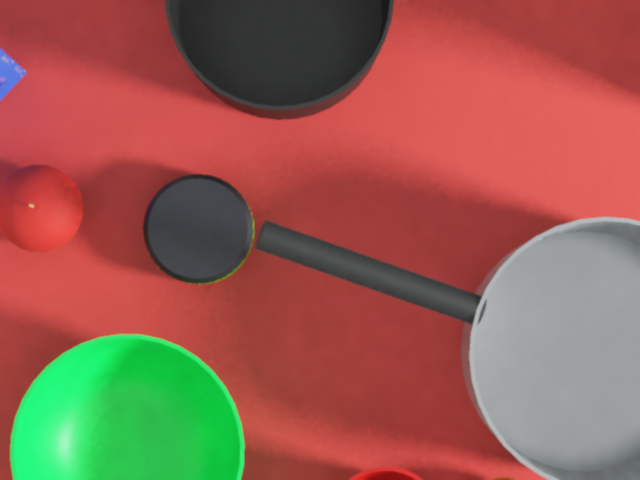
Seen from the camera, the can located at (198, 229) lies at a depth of 1.4 m.
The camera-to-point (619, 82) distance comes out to 1.5 m.
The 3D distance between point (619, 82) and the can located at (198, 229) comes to 0.4 m.
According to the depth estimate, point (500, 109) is 1.5 m from the camera.
